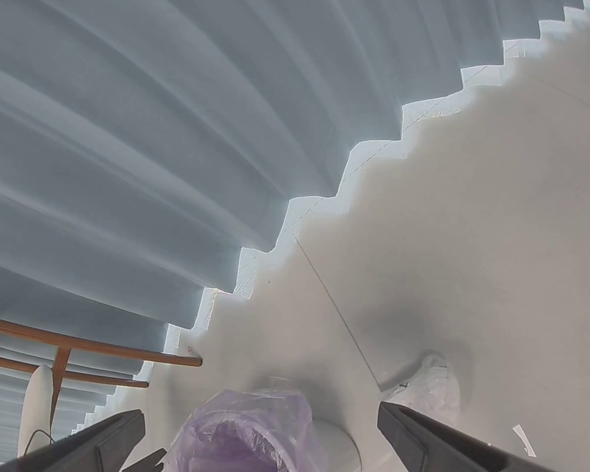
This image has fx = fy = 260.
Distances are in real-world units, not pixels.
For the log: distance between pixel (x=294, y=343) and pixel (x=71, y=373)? Approximately 72.7 centimetres.
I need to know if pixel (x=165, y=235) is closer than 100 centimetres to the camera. Yes.
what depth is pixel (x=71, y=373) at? About 53.7 centimetres from the camera.
